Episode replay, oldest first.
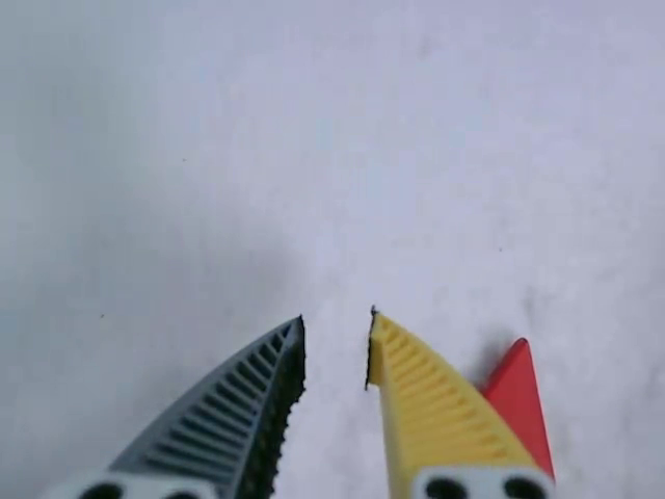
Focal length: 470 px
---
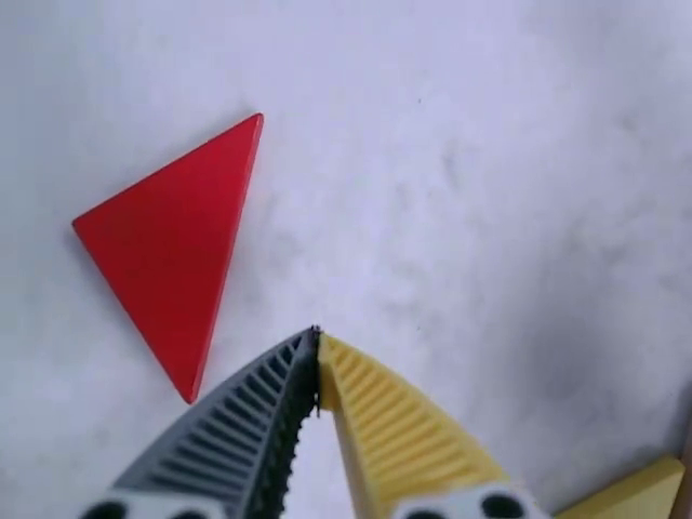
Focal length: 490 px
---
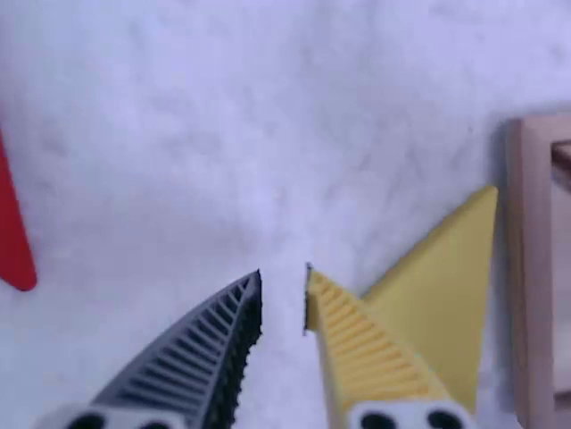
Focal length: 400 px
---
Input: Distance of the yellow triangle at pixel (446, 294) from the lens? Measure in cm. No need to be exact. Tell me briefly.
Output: Maybe 14 cm.
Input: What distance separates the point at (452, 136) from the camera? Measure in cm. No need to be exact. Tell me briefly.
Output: The camera is 14 cm from the point at (452, 136).
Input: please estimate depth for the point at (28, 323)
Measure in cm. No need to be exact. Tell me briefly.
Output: Estimated at 15 cm.
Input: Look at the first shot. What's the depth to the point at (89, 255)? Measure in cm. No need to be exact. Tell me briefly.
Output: About 17 cm.
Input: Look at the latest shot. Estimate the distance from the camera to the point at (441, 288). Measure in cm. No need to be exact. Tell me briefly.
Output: Maybe 14 cm.
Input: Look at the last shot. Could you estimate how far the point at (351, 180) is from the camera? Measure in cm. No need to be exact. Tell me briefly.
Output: I'd say 14 cm.
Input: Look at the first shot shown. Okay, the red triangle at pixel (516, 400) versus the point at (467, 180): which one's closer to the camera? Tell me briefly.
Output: the red triangle at pixel (516, 400)
